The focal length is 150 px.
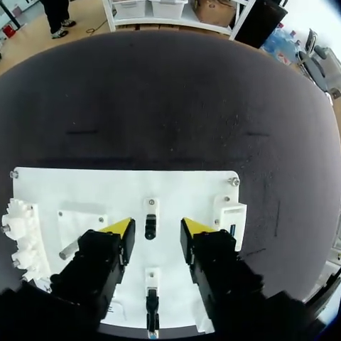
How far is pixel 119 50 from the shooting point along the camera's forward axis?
0.498ft

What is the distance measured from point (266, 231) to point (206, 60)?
0.826 ft

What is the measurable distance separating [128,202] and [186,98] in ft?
0.426

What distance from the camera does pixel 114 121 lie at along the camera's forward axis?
0.149m

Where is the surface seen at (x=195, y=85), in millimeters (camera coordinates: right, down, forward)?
(32, -103, 161)

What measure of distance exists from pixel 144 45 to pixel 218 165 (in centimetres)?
19.4

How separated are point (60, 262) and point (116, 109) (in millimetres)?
204

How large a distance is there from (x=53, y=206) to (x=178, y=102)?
0.616 ft

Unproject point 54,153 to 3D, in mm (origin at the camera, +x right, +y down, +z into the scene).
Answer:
(-136, -19, 139)

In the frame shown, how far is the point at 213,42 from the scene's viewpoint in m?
0.168

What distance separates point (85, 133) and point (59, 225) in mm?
109

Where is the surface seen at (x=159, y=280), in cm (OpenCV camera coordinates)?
(-1.1, 12.8, 13.9)

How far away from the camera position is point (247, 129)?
0.166 metres

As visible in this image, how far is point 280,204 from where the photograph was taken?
0.169m

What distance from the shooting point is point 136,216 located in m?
0.140

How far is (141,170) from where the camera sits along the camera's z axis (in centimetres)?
15.1

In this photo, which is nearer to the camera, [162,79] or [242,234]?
[242,234]

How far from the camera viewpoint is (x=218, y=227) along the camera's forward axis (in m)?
0.130

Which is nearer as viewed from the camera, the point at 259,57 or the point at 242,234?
the point at 242,234

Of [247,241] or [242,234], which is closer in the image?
[242,234]

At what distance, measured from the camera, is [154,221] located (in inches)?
4.44
